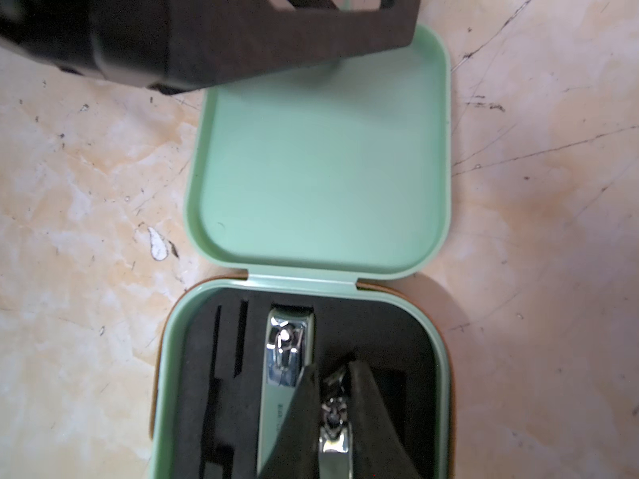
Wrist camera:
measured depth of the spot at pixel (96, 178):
14.5 cm
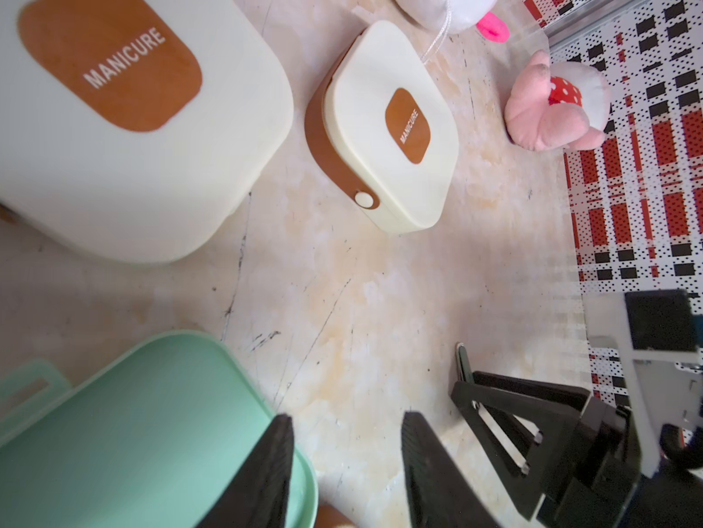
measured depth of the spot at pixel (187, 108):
10.2 cm
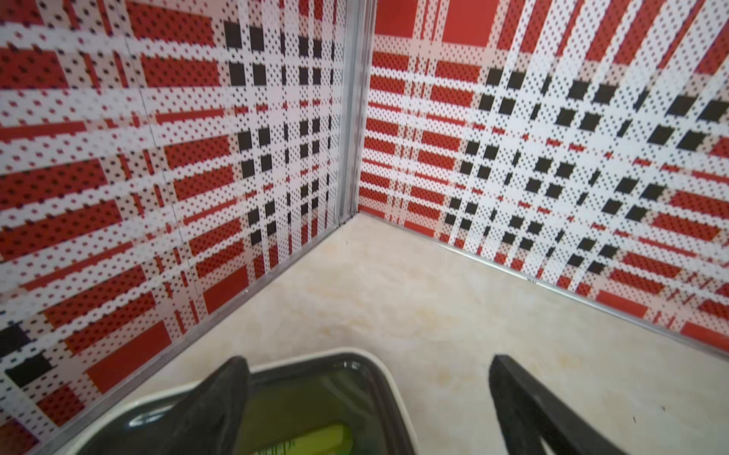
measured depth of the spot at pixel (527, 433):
7.8 cm
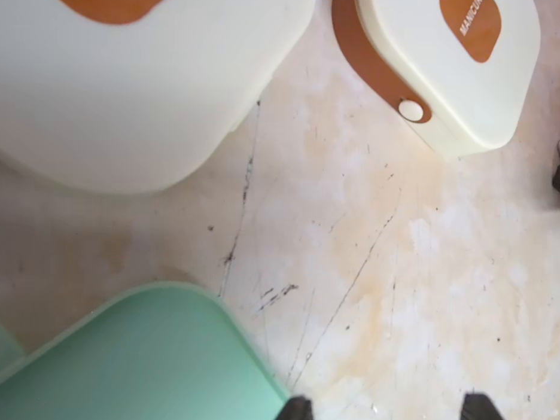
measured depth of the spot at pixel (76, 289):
12.9 cm
